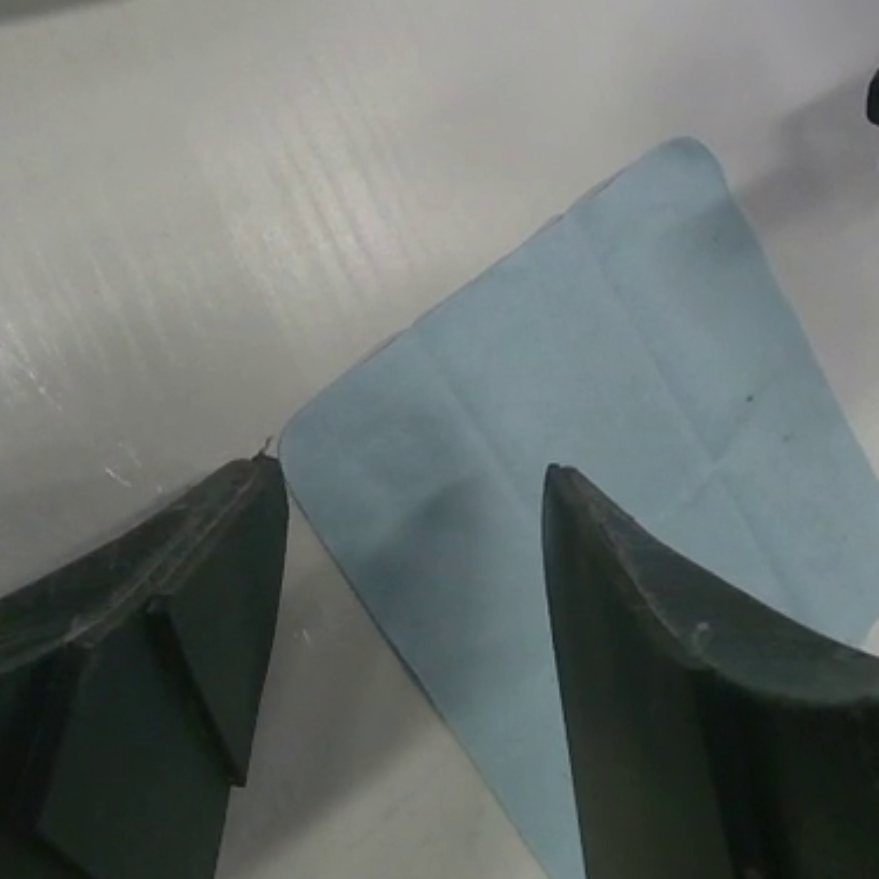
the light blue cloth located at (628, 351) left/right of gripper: Right.
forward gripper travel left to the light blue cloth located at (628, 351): 5.3 cm.
